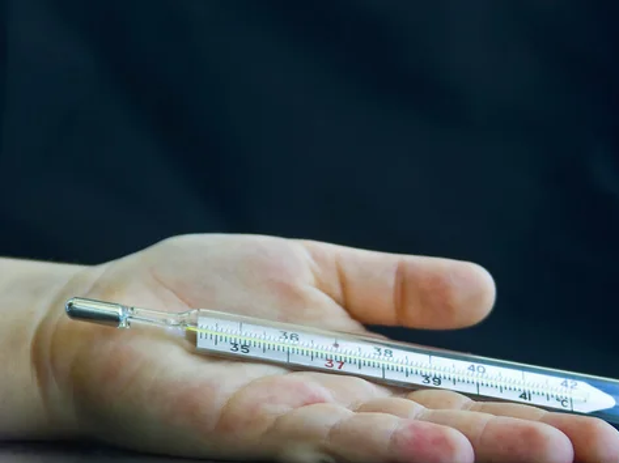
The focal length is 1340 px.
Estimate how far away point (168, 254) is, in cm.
30.1
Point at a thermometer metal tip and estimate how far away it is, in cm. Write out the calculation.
Pixel: (97, 311)
Endpoints: (66, 306), (127, 317)
Size in pixels = √((127 - 66)² + (317 - 306)²) = 62 px
Physical size ≈ 1.3 cm
Depth = focal length · physical size / size in pixels = 1340 · 1.3 / 62 = 28.1 cm
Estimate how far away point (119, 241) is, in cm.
37.0
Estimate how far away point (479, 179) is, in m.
0.377
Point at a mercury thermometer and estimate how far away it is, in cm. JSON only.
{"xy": [385, 360], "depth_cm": 28.4}
